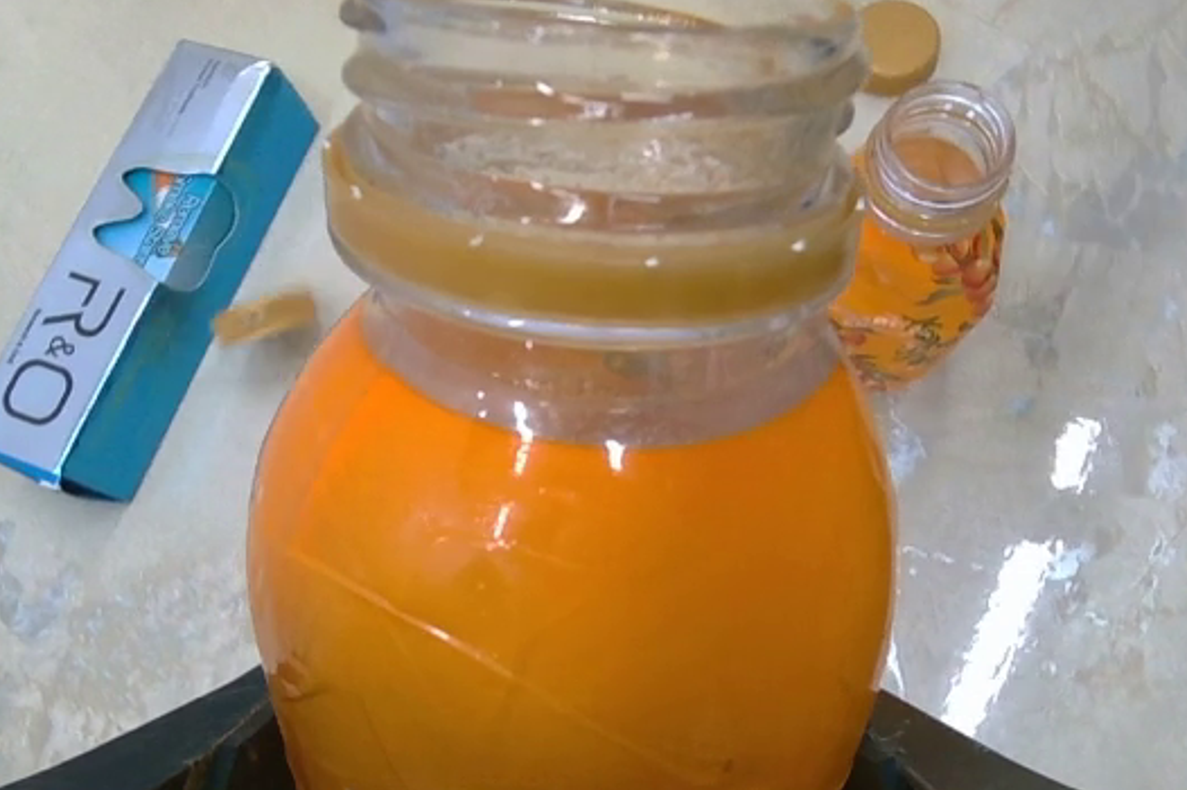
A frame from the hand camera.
<question>A card covers exactly one half of the image, right or left. Which half must it be if the bottle cap seen at (901,30) is showing?</question>
<answer>Left.</answer>
<question>Viewed in portrait after a clockwise quarter-turn, does the box seen at (73,411) lie toward the bottom or top?</question>
<answer>Top.</answer>
